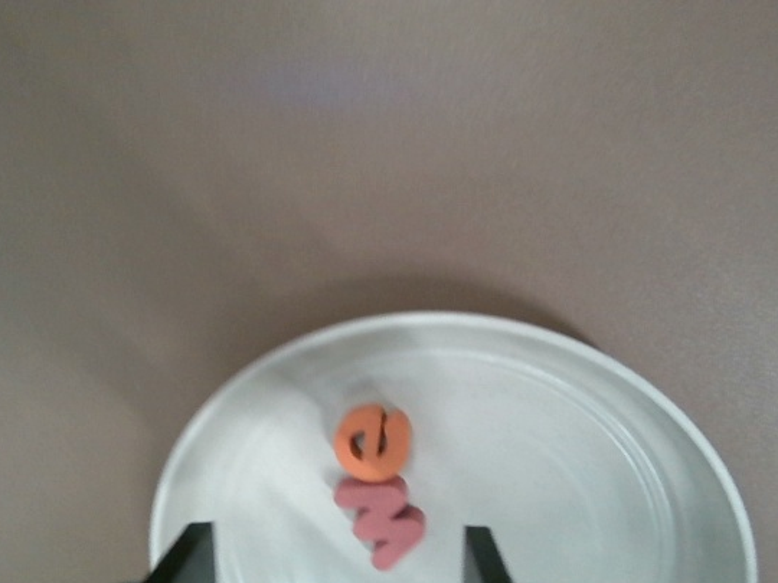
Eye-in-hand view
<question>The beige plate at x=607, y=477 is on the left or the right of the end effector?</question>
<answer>Right</answer>
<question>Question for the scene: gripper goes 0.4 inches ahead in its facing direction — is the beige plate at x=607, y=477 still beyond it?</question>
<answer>Yes</answer>
